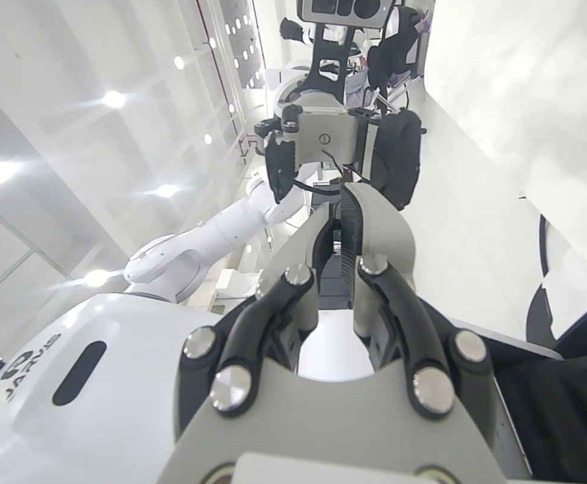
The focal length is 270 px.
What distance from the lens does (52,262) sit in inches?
181.20

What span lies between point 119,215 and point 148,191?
668mm

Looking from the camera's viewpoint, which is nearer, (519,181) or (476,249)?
(519,181)

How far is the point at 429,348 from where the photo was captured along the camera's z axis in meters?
0.065

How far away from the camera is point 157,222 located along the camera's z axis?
5.632m

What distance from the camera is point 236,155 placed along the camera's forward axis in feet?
24.629

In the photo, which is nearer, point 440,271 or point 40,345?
point 40,345

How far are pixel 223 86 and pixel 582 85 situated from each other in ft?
26.302

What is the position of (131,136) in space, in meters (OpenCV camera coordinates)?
(-2.767, -1.896, 4.942)

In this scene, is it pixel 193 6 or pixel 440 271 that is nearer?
pixel 440 271

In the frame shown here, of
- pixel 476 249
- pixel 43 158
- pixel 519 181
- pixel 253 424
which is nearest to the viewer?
pixel 253 424

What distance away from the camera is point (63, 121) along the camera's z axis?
4.182 metres

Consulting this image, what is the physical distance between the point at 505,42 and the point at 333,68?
0.209 meters

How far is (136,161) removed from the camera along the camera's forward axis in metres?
5.084

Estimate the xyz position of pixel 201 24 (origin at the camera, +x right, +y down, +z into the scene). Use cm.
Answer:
(-216.7, -520.3, 603.0)

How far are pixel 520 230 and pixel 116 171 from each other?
5.548m

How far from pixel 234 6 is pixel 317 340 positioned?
26.039 feet

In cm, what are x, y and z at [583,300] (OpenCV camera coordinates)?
(59.7, 12.3, 48.6)

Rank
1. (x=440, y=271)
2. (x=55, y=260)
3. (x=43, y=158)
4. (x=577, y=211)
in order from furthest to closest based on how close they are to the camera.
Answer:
(x=55, y=260) → (x=43, y=158) → (x=440, y=271) → (x=577, y=211)

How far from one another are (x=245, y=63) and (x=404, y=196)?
7913 mm

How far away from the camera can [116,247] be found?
5073 millimetres

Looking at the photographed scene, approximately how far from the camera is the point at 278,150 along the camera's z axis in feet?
0.564

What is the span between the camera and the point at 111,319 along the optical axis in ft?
1.501
